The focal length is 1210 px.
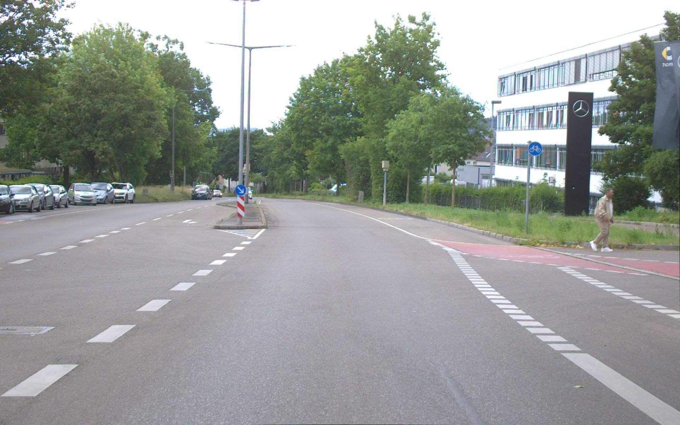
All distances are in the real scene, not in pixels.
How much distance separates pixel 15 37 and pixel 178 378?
50349mm

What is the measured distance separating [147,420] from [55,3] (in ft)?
167

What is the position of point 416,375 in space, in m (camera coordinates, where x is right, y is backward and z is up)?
(0.63, -9.64, -1.32)

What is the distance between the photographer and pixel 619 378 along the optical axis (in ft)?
31.5

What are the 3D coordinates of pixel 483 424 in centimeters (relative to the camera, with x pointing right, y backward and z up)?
(93, -769, -136)

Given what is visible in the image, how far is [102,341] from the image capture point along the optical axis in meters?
11.6

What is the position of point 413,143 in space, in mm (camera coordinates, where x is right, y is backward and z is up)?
(4216, -67804, 3608)

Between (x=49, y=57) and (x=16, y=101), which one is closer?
(x=49, y=57)

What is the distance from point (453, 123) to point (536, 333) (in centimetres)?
4637

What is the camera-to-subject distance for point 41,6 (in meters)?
57.1

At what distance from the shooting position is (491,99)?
193 ft

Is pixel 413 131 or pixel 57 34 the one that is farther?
pixel 413 131

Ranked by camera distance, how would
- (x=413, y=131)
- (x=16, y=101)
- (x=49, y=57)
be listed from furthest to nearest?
(x=413, y=131)
(x=16, y=101)
(x=49, y=57)

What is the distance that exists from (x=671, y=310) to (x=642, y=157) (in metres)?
43.8

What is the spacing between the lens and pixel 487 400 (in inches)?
335

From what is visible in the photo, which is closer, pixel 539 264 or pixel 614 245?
pixel 539 264

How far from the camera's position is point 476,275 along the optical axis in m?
21.3

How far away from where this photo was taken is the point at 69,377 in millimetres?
9478

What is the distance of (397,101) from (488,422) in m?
72.6

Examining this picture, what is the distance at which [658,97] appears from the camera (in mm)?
57210

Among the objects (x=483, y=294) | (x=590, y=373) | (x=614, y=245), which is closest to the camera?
(x=590, y=373)

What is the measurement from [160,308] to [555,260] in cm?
1340

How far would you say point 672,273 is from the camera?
2222 cm
